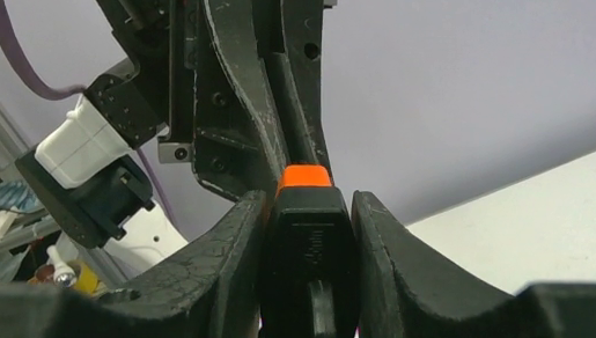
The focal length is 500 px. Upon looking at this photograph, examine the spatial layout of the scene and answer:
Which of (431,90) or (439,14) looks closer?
(439,14)

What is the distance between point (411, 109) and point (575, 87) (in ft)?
0.94

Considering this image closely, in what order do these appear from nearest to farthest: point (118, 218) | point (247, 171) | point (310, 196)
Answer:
point (310, 196) → point (247, 171) → point (118, 218)

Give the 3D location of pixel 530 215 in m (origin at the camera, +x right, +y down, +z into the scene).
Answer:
(0.364, 0.073, 0.773)

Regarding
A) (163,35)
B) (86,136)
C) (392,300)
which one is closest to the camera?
(392,300)

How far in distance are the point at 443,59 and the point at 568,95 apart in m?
0.24

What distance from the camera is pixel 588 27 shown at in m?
0.76

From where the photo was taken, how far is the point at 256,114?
0.19 m

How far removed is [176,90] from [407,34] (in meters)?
0.57

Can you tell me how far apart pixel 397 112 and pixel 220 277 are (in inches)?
29.26

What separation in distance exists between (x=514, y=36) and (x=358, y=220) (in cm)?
74.5

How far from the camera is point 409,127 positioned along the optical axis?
814 mm

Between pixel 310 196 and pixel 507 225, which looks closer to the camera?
pixel 310 196

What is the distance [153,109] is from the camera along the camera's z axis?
0.34 m

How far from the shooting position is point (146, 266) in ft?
1.88

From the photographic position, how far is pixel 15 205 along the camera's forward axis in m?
1.33

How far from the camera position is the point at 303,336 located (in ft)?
0.39

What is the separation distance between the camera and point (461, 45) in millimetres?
753

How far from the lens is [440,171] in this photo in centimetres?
86.7

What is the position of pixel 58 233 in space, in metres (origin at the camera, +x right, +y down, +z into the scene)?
(-0.619, 0.165, 1.334)

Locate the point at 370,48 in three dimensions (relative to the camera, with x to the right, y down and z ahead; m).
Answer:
(0.109, -0.181, 0.738)

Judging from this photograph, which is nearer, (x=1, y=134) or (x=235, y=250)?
(x=235, y=250)

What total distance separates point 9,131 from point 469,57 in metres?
0.68
